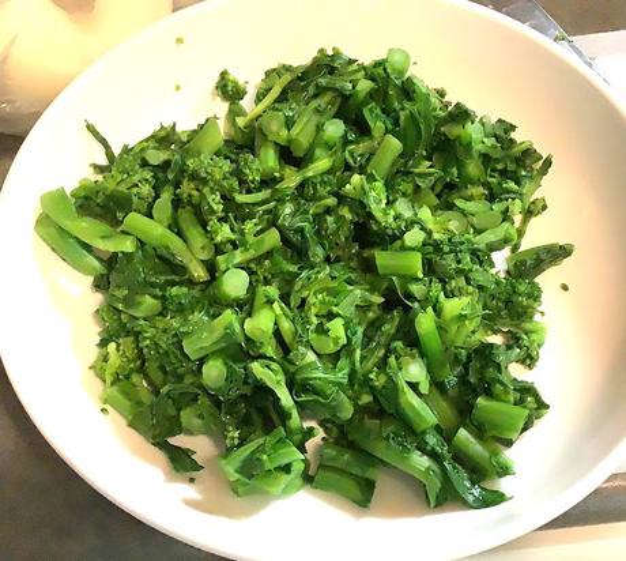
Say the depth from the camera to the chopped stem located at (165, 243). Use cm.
The picture puts the chopped stem located at (165, 243) at a depth of 55.0 cm.
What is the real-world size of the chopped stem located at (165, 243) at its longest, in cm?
Judging from the image, the chopped stem located at (165, 243) is about 3.8 cm long.
